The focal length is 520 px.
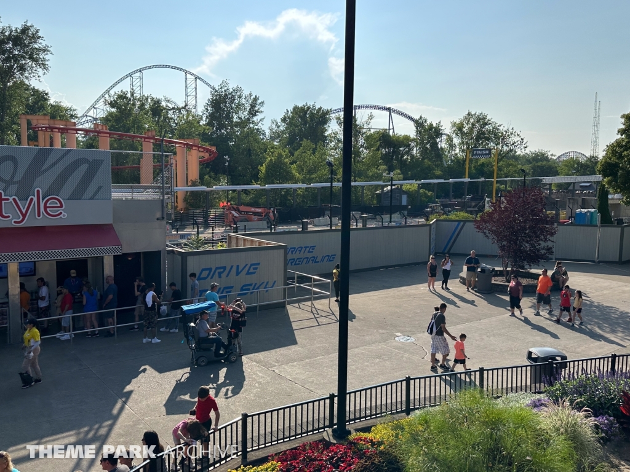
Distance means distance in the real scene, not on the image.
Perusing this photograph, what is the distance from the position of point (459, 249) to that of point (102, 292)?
2094cm

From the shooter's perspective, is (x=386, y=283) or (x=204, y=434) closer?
(x=204, y=434)

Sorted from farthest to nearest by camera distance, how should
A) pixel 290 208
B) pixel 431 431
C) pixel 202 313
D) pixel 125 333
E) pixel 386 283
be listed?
pixel 290 208
pixel 386 283
pixel 125 333
pixel 202 313
pixel 431 431

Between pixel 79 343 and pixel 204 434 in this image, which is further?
pixel 79 343

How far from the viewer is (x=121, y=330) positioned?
1475 cm

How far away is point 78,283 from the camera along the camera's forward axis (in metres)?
15.0

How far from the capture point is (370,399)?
8594 millimetres

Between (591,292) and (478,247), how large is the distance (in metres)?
9.41

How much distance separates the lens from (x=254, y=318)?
1627 centimetres

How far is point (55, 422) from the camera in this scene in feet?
29.2

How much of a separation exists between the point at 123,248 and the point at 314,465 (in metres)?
10.0

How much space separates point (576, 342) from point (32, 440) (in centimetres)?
1311

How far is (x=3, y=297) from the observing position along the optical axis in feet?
48.6

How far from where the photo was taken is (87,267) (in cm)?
1592

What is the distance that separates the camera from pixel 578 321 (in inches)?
642

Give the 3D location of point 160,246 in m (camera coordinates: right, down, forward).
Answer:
(-4.68, 0.33, 15.73)

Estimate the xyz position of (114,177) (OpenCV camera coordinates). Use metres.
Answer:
(-18.79, -5.46, 48.59)

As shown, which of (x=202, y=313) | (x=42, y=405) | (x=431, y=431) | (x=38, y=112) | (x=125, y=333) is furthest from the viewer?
(x=38, y=112)

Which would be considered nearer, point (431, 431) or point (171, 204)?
point (431, 431)

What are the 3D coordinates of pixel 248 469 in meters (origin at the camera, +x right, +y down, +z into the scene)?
(-0.92, 3.21, 7.13)

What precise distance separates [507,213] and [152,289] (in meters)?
14.2

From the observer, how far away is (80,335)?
555 inches

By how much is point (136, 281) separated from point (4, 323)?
368 centimetres
